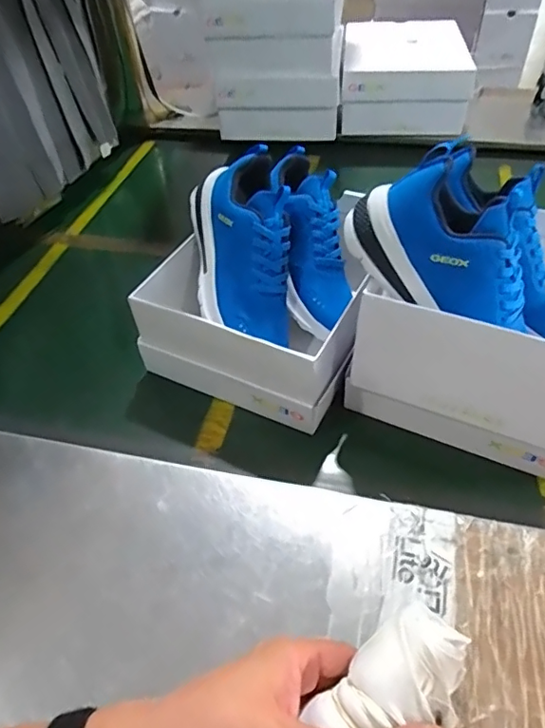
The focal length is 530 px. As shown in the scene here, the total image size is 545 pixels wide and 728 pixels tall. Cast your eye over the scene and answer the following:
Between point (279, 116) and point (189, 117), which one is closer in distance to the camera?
point (279, 116)

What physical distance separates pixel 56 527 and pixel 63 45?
76.5cm

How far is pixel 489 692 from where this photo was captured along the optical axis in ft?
1.257

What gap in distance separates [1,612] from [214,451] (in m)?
0.237

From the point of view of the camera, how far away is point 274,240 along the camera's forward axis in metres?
0.596

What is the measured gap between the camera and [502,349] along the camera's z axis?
0.464m

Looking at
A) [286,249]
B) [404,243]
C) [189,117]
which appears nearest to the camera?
[404,243]

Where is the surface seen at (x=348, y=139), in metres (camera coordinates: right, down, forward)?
(0.149, -0.439, 1.031)

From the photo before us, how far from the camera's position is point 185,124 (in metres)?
1.117

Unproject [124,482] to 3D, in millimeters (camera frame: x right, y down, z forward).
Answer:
(-142, 113, 506)

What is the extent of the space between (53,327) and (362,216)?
0.510 metres

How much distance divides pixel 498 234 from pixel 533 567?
28.4cm

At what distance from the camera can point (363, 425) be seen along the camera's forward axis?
58.0cm

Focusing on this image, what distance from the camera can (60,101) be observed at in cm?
84.7

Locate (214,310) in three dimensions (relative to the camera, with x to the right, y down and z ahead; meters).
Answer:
(-0.068, -0.063, 0.616)

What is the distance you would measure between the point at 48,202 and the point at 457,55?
76.8cm

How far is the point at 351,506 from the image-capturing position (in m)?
0.495

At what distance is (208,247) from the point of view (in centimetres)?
62.9

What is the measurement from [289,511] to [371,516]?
0.249 ft

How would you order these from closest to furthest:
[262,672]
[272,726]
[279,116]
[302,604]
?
[272,726]
[262,672]
[302,604]
[279,116]

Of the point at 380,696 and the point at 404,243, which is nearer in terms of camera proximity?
the point at 380,696

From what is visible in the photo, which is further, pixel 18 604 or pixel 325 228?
pixel 325 228

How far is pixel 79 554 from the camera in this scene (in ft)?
1.545
